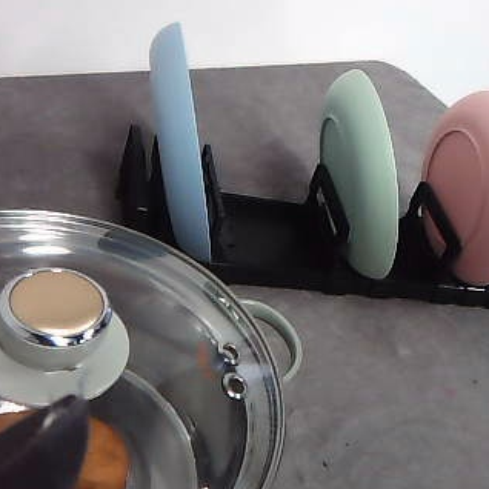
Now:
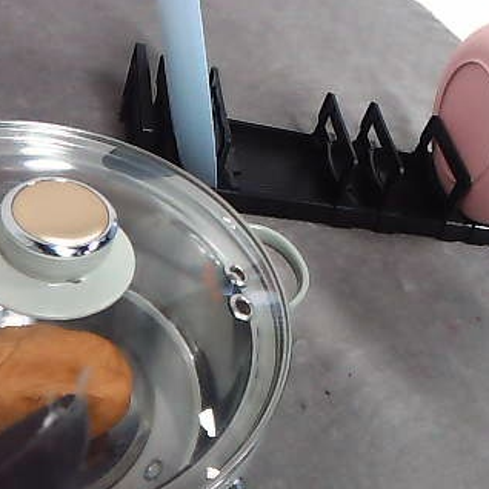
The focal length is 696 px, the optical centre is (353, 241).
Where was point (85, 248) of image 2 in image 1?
[80, 337]
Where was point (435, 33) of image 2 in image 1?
[423, 100]
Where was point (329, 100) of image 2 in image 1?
[320, 171]
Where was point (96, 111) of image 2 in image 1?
[93, 190]
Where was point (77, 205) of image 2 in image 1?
[73, 295]
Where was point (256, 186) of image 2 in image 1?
[249, 257]
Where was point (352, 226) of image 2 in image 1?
[346, 293]
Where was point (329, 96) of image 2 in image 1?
[319, 166]
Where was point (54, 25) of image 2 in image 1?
[52, 108]
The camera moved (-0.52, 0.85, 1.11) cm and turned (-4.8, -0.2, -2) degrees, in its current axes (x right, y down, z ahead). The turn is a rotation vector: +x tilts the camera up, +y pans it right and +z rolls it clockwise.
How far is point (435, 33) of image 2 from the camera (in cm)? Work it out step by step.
In image 1: (423, 100)
Lens distortion: small
With the camera's turn undone = (423, 100) rotated by (4.8, 0.2, 2) degrees = (433, 41)
Shift in y = 41 - 33 = 8 px, too small to triangulate
Depth by eye ≈ 110.8 cm
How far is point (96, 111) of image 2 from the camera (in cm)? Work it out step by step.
In image 1: (93, 190)
Lens distortion: small
With the camera's turn undone = (93, 190) rotated by (4.8, 0.2, 2) degrees = (96, 122)
Shift in y = 122 - 111 = 11 px
Pixels from centre = 122 - 241 = -119 px
Depth = (focal length * move down - pixels from centre * move ahead) / shift = (696 * 0.85 - (-119) * 1.11) / 11 = (591.6 - (-132.09)) / 11 = 723.69 / 11 = 65.8 cm
